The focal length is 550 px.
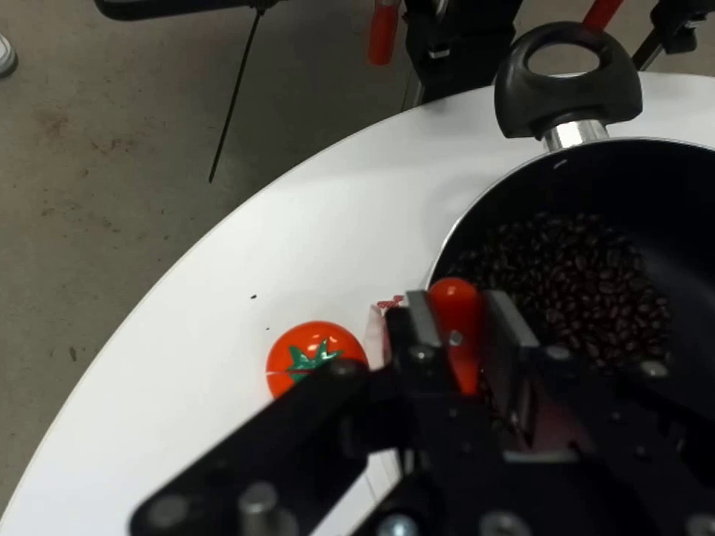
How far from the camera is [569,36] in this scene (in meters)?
0.294

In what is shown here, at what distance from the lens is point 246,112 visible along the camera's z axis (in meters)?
1.215

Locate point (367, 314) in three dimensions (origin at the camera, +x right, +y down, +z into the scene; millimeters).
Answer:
(7, 31, 358)

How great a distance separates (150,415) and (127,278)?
2.779 ft

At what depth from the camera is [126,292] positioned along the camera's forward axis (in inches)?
43.04

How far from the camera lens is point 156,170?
1.165m

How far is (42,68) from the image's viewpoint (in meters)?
1.219

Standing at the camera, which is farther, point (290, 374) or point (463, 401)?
point (290, 374)

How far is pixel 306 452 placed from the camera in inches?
3.75

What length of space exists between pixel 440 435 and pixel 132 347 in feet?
0.940

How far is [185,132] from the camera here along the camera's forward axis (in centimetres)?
119.3

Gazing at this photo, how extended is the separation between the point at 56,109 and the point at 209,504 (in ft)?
4.378

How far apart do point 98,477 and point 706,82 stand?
1.690 ft

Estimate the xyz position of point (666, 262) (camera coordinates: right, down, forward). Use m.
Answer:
(0.202, -0.004, 0.360)

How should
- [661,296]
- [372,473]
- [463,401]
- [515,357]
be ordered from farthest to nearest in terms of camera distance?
[661,296] → [372,473] → [515,357] → [463,401]

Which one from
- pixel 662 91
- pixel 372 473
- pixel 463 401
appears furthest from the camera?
pixel 662 91

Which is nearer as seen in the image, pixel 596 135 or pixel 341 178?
pixel 596 135

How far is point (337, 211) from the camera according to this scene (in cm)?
37.1

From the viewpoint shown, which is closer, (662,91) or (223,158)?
(662,91)

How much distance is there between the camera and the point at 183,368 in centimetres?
33.6

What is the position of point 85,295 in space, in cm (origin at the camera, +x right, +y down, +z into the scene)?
(-54.4, 5.6, 108.5)

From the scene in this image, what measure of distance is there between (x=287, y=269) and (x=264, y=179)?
0.857m

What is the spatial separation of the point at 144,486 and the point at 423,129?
0.964 ft
